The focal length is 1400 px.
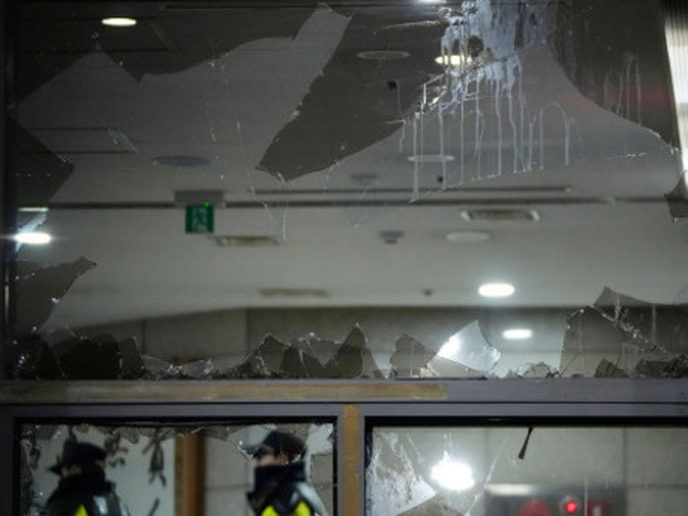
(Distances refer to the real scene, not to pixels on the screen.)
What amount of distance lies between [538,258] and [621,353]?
0.46 m

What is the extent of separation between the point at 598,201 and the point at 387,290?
0.85m

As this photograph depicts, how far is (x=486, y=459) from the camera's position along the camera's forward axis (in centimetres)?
515

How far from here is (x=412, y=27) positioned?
5.27 m

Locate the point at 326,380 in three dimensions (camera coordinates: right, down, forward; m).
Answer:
(-0.07, 0.45, 5.14)

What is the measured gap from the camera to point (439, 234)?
523cm

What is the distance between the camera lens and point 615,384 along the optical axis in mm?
5033

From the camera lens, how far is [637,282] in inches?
200

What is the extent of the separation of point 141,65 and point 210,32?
293mm

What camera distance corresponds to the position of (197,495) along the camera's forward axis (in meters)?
14.4

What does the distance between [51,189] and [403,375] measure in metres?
1.52

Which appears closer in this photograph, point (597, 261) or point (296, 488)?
point (597, 261)

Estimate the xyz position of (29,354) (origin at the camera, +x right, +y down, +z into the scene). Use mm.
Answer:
(-1187, 365, 5300)

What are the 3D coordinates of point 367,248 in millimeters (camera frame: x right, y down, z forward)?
(90, -36, 5227)

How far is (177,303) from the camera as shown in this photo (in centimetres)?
530

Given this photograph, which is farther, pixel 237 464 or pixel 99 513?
pixel 237 464

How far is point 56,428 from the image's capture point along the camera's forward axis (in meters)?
5.31

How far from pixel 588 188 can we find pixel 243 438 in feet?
5.25

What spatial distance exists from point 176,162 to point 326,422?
114cm

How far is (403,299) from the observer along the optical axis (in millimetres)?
5198

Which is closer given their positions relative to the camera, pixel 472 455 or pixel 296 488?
pixel 472 455

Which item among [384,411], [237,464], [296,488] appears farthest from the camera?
[237,464]

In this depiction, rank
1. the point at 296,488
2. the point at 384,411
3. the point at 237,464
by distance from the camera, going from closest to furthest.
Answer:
1. the point at 384,411
2. the point at 296,488
3. the point at 237,464
